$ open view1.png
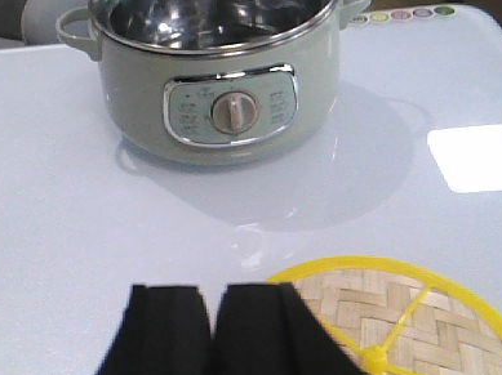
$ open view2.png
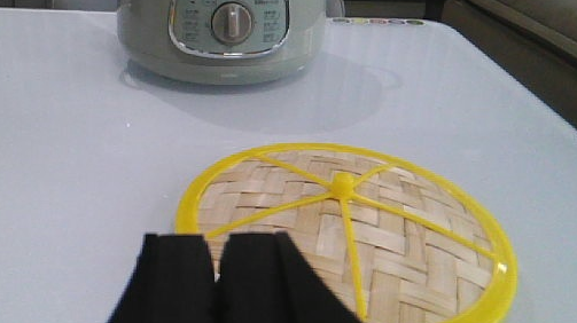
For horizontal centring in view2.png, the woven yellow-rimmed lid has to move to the left.
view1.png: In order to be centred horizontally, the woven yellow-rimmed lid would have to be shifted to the left.
